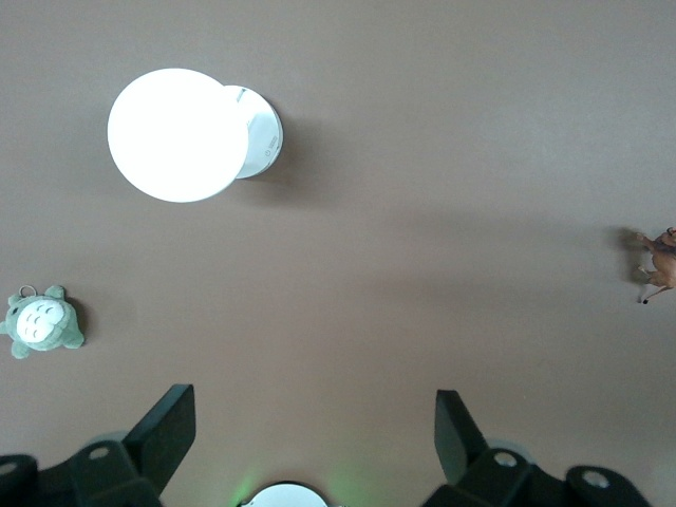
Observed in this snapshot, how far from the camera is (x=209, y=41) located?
1.766ft

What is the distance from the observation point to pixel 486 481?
0.314ft

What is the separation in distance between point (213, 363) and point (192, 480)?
0.23 m

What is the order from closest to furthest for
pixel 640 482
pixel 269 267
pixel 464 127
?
1. pixel 464 127
2. pixel 269 267
3. pixel 640 482

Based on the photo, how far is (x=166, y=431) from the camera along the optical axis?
127mm

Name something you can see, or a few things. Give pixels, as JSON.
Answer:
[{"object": "lion statue", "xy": [661, 263]}]

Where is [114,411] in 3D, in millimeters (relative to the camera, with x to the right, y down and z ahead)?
(-372, 252, 666)

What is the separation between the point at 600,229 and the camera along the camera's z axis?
0.60 meters

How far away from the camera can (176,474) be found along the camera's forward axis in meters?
0.69

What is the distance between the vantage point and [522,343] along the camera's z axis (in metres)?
0.64

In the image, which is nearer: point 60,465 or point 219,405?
point 60,465

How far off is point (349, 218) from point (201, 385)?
35.8 centimetres

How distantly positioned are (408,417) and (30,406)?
2.029 ft

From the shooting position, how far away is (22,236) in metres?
0.60

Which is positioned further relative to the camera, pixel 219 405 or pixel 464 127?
pixel 219 405

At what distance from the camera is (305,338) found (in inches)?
25.11

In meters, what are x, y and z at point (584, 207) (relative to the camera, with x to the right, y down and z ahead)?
(0.355, -0.074, 0.593)

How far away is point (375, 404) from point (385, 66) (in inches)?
20.06
